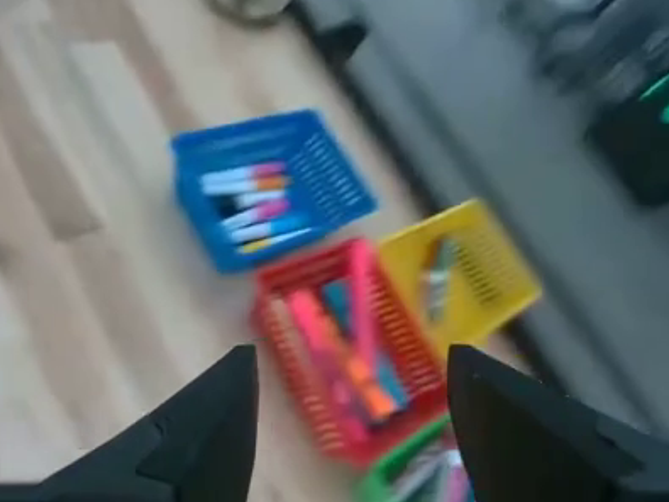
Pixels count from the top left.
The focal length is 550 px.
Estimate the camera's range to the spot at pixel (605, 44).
About 299.0 cm.
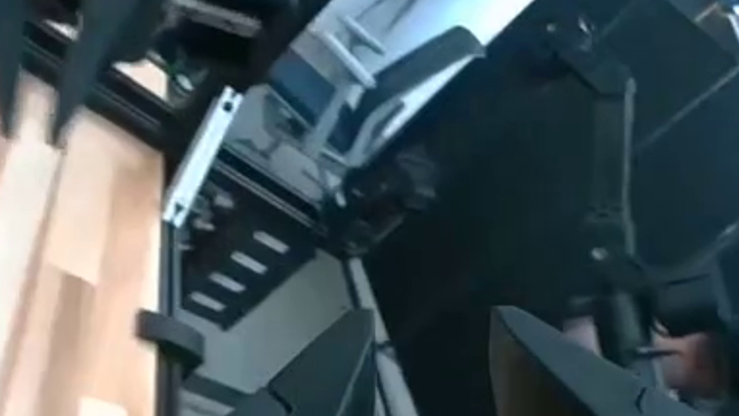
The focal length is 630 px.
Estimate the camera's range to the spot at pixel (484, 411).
About 218.8 cm.
